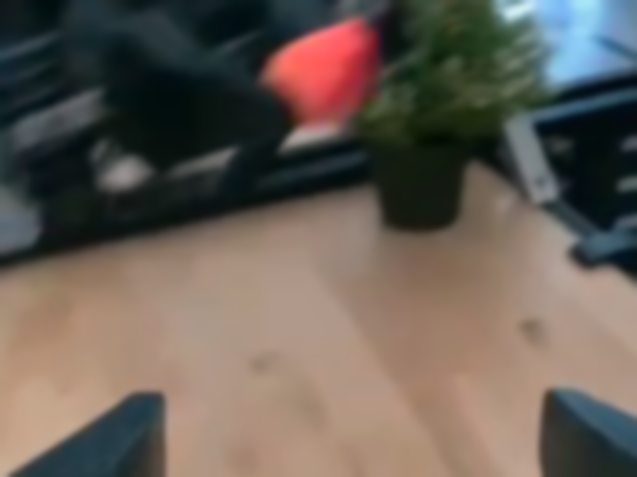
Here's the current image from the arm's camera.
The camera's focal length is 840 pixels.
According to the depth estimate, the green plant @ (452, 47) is 55.4 centimeters from the camera.
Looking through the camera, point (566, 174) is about 80.8 centimeters away.
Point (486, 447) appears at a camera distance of 45.1 centimeters.
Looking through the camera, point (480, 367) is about 51.0 centimeters away.
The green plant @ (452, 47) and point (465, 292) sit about 16.5 centimeters from each other.
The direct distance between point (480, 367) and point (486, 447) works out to 6.9 centimeters.
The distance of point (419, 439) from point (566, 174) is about 42.6 centimeters.
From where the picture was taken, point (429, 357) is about 52.6 centimeters away.
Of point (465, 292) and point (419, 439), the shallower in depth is point (419, 439).
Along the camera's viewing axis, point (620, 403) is 46.9 centimeters out.
